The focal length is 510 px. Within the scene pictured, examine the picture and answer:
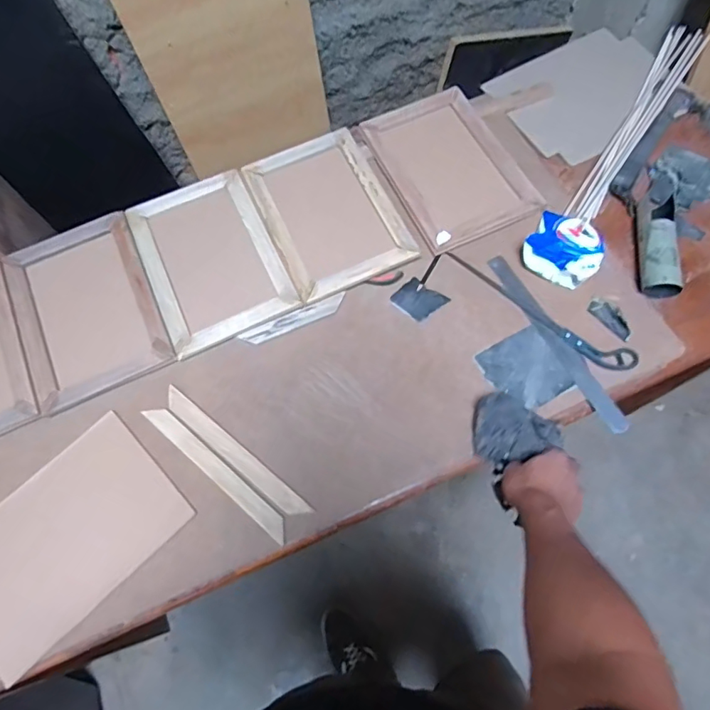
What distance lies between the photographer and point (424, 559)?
136.9cm

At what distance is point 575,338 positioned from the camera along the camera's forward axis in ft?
2.536

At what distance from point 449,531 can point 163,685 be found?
32.74 inches

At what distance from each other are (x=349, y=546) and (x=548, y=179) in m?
0.998

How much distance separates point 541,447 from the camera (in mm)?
659

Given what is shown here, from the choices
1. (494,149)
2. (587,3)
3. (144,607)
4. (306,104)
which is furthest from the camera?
(587,3)

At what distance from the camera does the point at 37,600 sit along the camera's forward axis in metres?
0.675

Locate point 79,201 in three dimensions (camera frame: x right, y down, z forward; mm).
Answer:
(-559, -311, 1030)

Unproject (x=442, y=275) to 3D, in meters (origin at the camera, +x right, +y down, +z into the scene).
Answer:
(0.141, -0.129, 0.823)

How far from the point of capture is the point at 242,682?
4.229 ft

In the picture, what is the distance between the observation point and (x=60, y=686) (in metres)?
1.234

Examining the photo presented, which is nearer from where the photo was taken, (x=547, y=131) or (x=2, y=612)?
(x=2, y=612)

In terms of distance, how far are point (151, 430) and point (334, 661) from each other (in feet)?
2.846

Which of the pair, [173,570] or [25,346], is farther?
[25,346]

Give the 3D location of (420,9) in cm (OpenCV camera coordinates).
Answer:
(14.3, -75.8, 111.4)

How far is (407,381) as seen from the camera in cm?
76.6

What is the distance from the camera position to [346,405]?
760 millimetres

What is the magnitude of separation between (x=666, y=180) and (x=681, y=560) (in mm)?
962

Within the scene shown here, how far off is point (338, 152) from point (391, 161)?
96mm

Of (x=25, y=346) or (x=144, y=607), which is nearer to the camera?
(x=144, y=607)

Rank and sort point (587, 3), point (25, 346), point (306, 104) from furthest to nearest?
1. point (587, 3)
2. point (306, 104)
3. point (25, 346)

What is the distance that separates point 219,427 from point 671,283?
0.711 m

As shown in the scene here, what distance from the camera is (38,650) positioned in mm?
649
